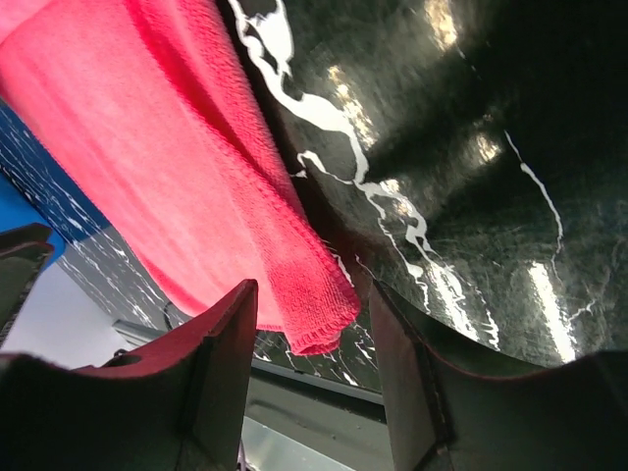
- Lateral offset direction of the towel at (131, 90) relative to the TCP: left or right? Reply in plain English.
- To center on the towel at (131, 90), the arm must translate left.
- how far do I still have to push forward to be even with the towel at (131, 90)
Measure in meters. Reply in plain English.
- Along where the gripper points, the separation between its tips and the towel at (131, 90) is 0.086 meters.
